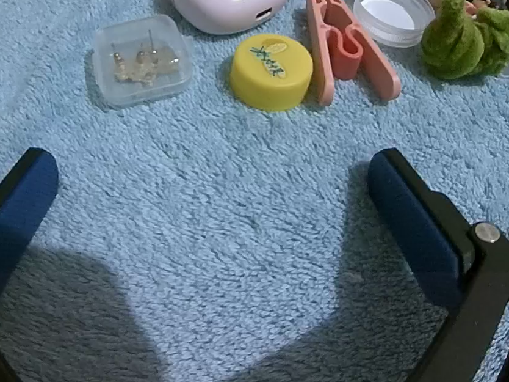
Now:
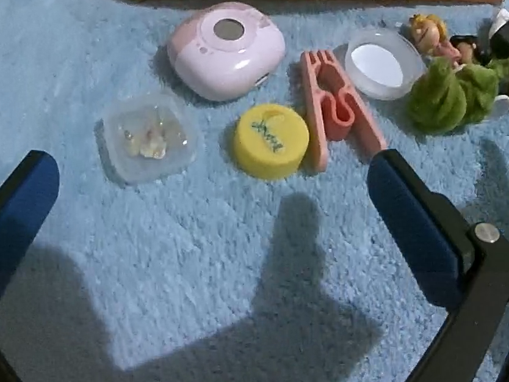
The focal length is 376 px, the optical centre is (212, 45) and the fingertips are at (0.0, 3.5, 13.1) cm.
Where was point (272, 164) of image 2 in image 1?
[271, 89]
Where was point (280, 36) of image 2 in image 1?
out of view
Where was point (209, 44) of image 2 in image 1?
out of view
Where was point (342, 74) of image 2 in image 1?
[349, 14]
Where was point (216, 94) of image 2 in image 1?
[215, 25]
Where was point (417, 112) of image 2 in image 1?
[430, 55]
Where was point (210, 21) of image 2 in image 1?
out of view
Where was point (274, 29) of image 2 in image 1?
out of view
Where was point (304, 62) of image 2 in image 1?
[309, 3]
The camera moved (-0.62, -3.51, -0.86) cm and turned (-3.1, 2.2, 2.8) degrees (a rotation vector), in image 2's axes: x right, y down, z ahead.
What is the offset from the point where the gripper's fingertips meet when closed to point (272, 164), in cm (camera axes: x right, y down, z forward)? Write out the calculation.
Same point in image 1: (271, 89)
Lens distortion: small
Corrected for the turn = (271, 89) rotated by (3.1, -2.2, -2.8) degrees = (258, 66)
Shift in y = 66 − 164 = -98 px
Pixels from centre = 66 − 45 = 21 px
Depth = (focal length × move down − pixels from centre × move ahead) / shift = (376 × (-3.51) − 21 × (-0.86)) / (-98) = (-1319.76 − (-18.06)) / (-98) = -1301.7 / (-98) = 13.3 cm
Right of the camera ≈ 2.2 cm
Down from the camera ≈ 4.4 cm
From the fingertips = (right, down, depth) − fingertips = (2.2, 4.4, 13.3) − (0.0, 3.5, 13.1) = (2.2, 0.9, 0.2) cm
Between the fingers? maybe
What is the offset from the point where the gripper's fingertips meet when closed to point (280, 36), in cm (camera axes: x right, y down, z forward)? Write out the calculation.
Same point in image 1: out of view, so can't triangulate
Depth by eye ≈ 16.0 cm
Right of the camera = (x − centre x) × depth / focal length = (280 − 212) × 16.0 / 376 = 2.9 cm
Down from the camera = (y − centre y) × depth / focal length = (36 − 45) × 16.0 / 376 = -0.4 cm
From the fingertips = (right, down, depth) − fingertips = (2.9, -0.4, 16.0) − (0.0, 3.5, 13.1) = (2.9, -3.9, 2.9) cm
Between the fingers? no
